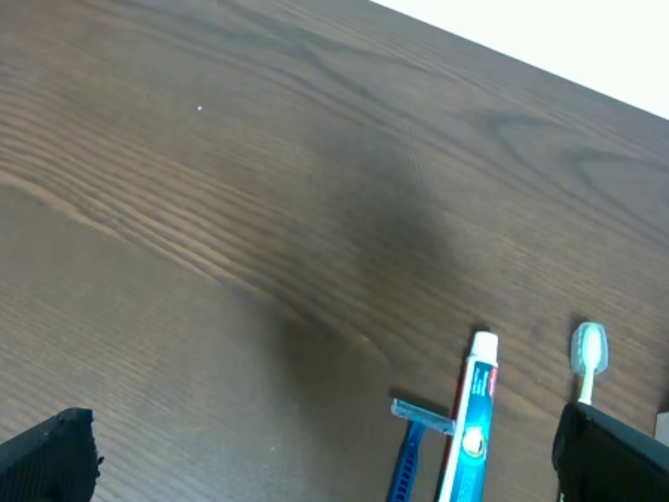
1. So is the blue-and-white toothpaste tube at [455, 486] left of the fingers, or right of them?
Easy: right.
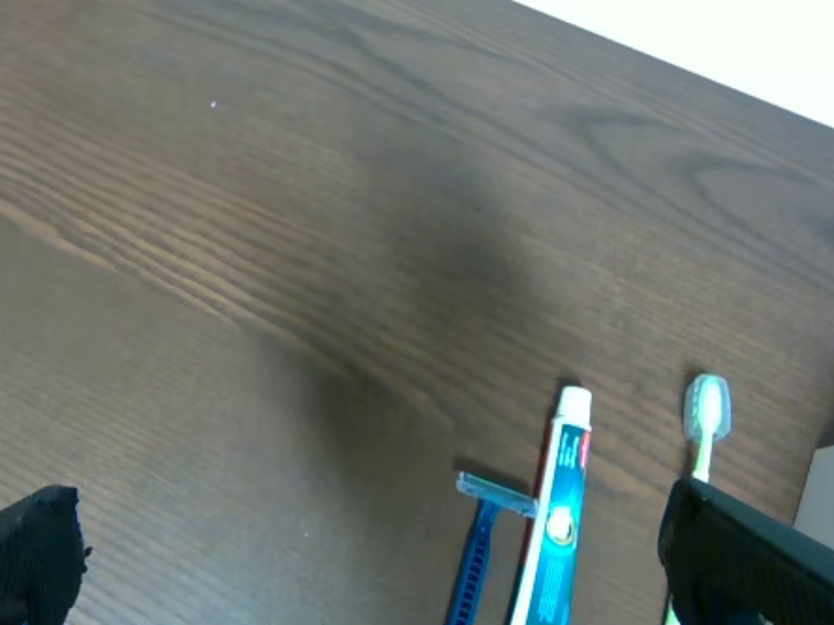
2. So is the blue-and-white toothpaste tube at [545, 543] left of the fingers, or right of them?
Easy: right.
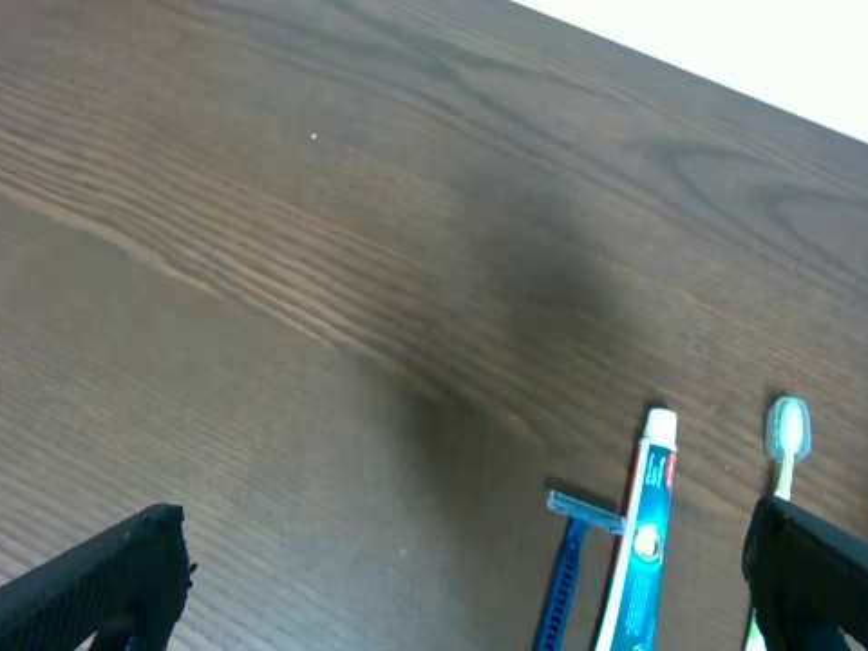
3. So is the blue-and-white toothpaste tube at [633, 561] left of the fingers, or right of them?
Easy: right.
